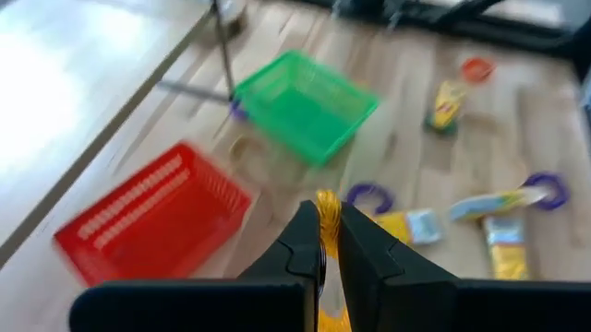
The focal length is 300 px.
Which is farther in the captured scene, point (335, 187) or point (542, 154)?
point (542, 154)

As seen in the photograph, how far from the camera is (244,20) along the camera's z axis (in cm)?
53.3

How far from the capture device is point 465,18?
1.770ft

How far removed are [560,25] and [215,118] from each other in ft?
2.047

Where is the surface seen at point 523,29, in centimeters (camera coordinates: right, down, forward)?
(40.7, -25.0, 53.4)

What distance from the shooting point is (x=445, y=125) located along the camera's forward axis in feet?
1.349

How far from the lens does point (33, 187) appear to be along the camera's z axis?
7.83 inches

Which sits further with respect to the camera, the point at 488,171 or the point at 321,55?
the point at 321,55

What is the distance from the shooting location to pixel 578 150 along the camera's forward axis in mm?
410

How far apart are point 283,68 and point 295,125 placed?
0.084 metres

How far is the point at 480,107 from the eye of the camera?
0.451 m

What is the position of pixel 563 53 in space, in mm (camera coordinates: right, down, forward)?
(457, -197, 508)

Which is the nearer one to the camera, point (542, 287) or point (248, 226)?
point (542, 287)

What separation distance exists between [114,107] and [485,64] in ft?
1.793

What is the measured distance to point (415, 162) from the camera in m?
0.393

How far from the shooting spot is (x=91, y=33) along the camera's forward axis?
28.6 centimetres

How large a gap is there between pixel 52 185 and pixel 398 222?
0.312m

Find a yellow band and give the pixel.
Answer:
(328, 207)
